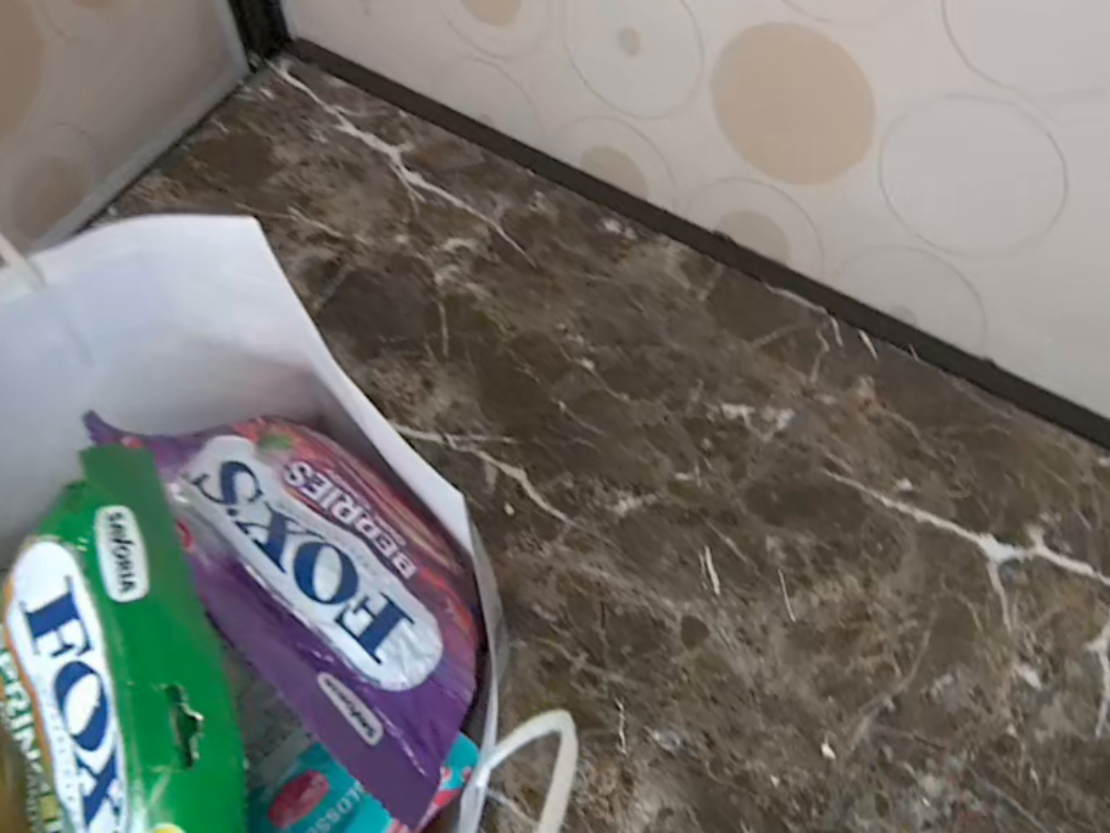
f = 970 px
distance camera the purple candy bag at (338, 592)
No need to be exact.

28 cm

